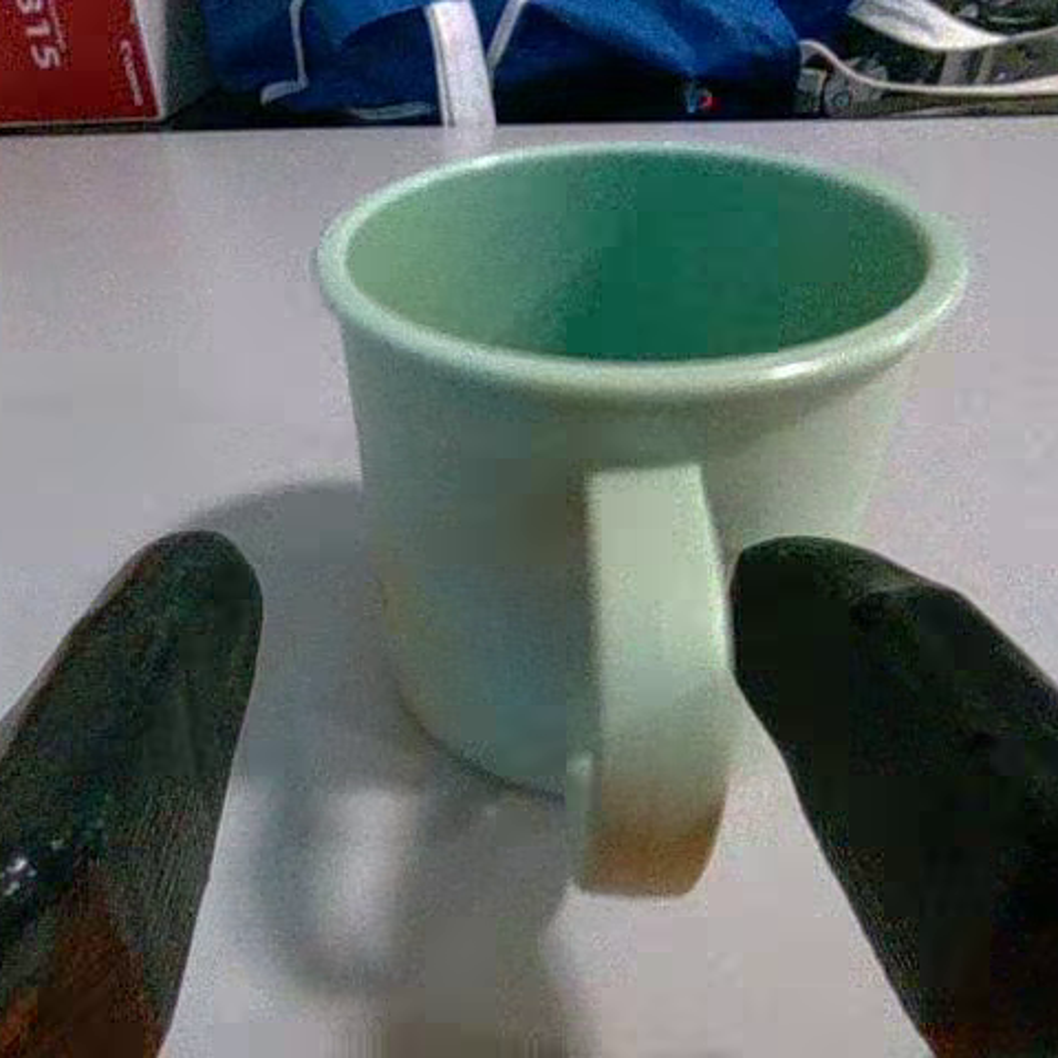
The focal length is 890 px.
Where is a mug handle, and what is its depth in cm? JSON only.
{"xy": [649, 759], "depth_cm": 8.0}
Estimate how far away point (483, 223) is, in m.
0.156
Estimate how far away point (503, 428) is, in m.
0.099
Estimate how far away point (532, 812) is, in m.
0.135
